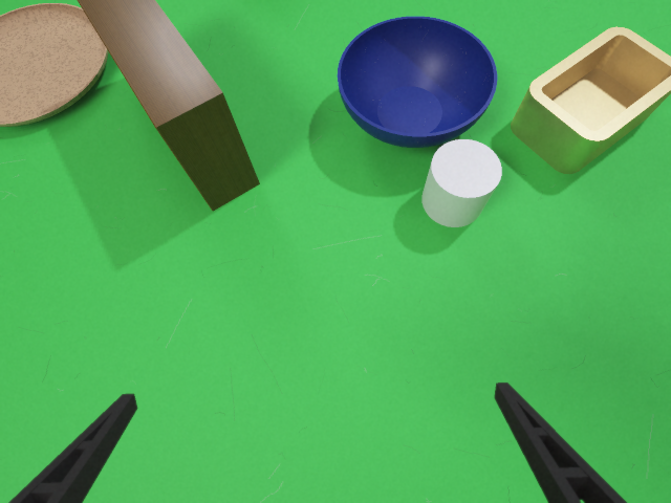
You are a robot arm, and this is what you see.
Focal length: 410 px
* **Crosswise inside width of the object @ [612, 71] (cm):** 4.6
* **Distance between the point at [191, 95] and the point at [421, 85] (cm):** 18.3
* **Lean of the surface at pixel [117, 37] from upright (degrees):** 90
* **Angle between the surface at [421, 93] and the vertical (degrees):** 88
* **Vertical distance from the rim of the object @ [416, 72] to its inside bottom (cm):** 3.8
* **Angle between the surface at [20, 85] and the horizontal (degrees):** 0
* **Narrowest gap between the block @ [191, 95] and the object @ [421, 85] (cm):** 7.2
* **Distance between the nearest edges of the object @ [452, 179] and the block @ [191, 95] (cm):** 11.6
